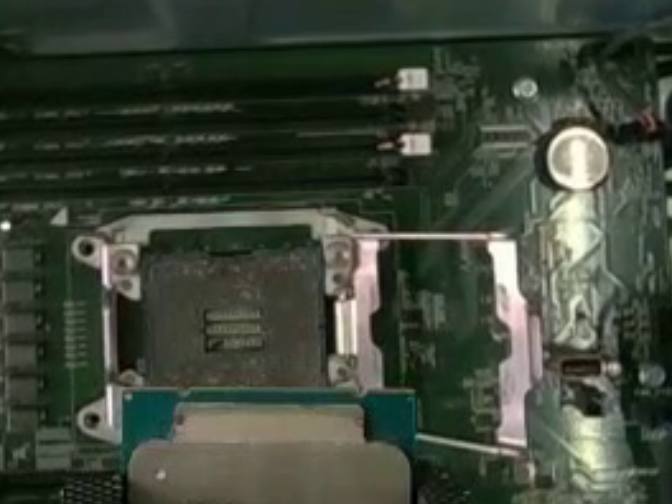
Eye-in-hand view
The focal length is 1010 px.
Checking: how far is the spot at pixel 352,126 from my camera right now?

0.330m

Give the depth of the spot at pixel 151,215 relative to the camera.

0.327m

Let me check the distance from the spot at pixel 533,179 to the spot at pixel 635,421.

0.084m

